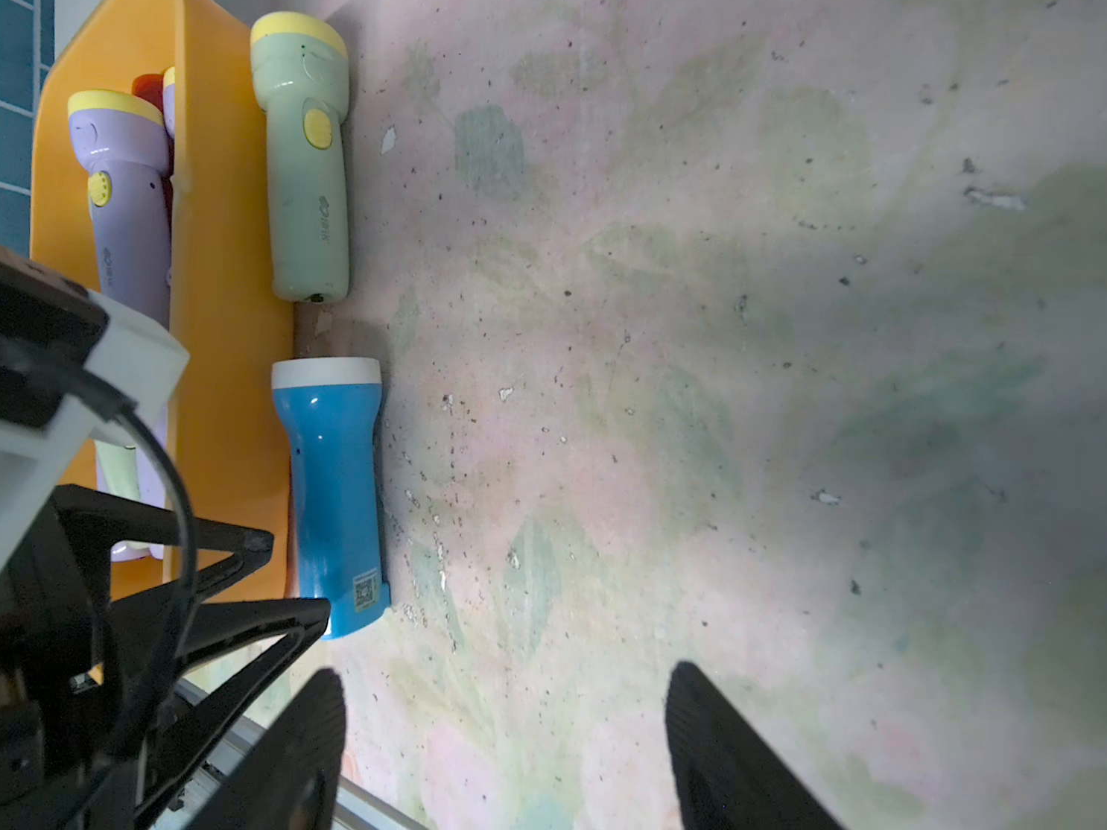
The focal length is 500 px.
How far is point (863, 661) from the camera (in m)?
0.137
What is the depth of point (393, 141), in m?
0.251
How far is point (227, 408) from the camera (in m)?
0.238
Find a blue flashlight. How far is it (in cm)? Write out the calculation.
Location: (323, 390)
Edges: (324, 358), (343, 635)
Size in pixels = sqrt((343 - 324)**2 + (635 - 358)**2) = 278 px
True size ~ 11.4 cm
Depth = focal length * true size / size in pixels = 500 * 11.4 / 278 = 20.5 cm
